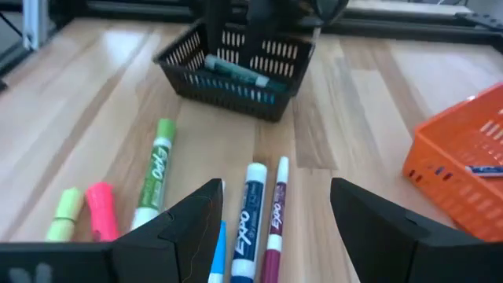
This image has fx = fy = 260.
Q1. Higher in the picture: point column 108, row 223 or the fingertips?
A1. the fingertips

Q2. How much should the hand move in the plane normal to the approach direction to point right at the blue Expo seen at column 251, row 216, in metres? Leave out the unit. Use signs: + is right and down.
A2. -0.012, 0.065

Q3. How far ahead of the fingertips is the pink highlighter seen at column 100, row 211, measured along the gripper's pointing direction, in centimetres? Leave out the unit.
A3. 6.7

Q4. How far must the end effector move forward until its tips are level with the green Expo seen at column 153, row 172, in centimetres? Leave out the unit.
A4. 9.7

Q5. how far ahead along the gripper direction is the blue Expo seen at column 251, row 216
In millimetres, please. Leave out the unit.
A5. 67

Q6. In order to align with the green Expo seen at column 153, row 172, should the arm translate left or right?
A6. left

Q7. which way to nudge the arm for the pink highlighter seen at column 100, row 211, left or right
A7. left

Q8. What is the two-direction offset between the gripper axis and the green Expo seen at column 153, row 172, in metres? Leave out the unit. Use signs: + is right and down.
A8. -0.094, 0.043

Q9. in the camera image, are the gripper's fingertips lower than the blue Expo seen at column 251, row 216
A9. no

